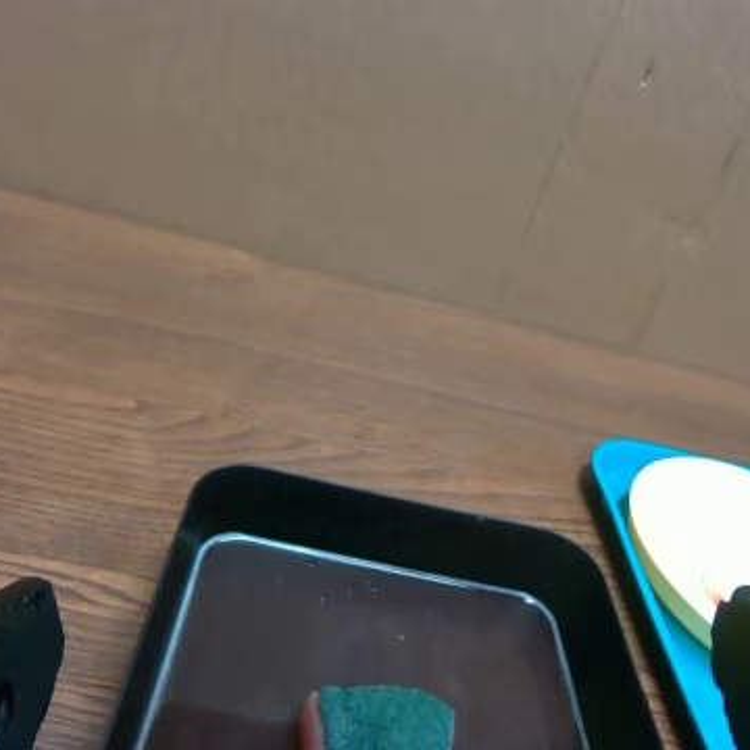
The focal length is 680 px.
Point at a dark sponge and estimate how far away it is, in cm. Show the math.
Position in the image: (380, 717)
Edge pixels: (321, 717), (453, 717)
Apparent span = 453 - 321 = 132 px
Actual span ≈ 4.7 cm
Depth = focal length · actual span / apparent span = 680 · 4.7 / 132 = 24.2 cm
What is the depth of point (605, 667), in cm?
28.8
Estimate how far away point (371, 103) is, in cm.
54.9
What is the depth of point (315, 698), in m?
0.24
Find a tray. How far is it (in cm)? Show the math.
Position in the image: (338, 586)
Edge pixels: (151, 608), (611, 608)
Apparent span = 611 - 151 = 460 px
Actual span ≈ 19.6 cm
Depth = focal length · actual span / apparent span = 680 · 19.6 / 460 = 29.0 cm
